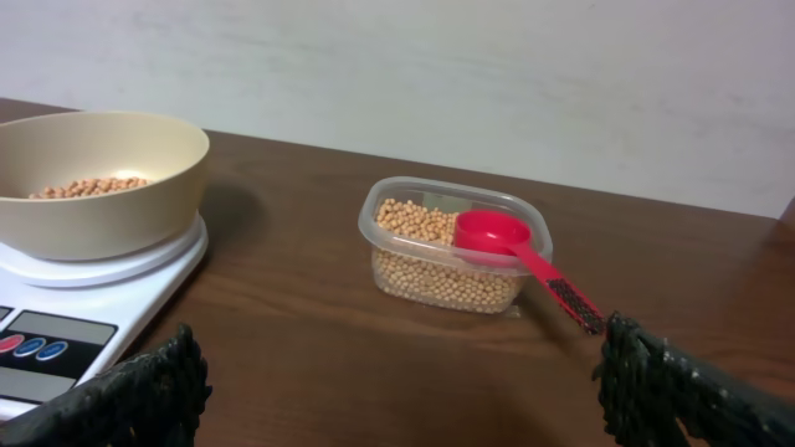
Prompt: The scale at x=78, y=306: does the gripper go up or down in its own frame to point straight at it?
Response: down

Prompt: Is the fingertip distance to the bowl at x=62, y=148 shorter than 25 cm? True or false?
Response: false

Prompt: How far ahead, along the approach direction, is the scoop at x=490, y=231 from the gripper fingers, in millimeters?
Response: 249

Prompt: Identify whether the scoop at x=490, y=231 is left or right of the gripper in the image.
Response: right

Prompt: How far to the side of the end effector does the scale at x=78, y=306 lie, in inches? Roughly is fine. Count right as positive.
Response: -9

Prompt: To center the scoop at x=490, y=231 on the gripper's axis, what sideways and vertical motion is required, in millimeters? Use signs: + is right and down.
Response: 83, 85

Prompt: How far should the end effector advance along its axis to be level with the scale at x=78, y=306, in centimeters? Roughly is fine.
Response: 15

